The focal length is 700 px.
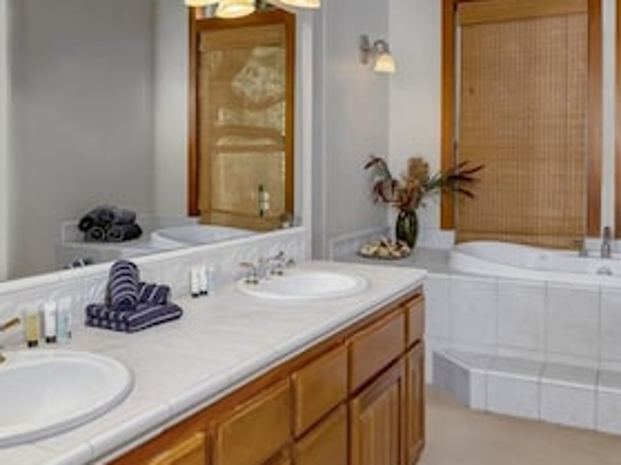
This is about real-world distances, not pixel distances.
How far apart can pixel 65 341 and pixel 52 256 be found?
0.26 meters

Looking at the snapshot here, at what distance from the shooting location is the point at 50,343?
162 centimetres

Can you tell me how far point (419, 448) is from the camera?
2.94 metres

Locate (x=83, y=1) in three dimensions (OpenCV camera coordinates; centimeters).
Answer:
(-65, -66, 190)

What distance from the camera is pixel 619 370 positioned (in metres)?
3.60

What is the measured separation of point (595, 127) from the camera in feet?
15.0

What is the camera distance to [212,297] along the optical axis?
2255 mm

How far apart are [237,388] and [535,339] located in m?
2.57

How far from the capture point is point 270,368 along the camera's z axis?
5.45 ft

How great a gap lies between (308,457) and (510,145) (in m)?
3.44

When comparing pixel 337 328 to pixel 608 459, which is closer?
pixel 337 328

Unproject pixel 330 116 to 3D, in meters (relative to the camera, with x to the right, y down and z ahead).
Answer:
(0.11, -0.67, 3.99)

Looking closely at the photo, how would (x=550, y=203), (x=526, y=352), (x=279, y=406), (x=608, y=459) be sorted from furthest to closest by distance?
(x=550, y=203) > (x=526, y=352) > (x=608, y=459) > (x=279, y=406)

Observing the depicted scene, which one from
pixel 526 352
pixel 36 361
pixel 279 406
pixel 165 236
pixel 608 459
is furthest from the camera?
pixel 526 352

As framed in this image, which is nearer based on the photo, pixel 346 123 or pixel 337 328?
pixel 337 328

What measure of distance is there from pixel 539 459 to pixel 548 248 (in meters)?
1.97

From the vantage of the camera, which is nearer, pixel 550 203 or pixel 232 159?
pixel 232 159

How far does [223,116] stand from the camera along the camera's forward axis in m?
2.53

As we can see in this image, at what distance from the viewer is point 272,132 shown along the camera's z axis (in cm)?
290

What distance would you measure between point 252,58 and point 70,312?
1.39 m

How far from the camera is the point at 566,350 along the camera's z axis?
12.1 ft

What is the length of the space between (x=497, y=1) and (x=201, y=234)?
10.8 feet

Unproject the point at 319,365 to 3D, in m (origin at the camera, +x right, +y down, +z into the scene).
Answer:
(0.02, 0.35, 1.91)
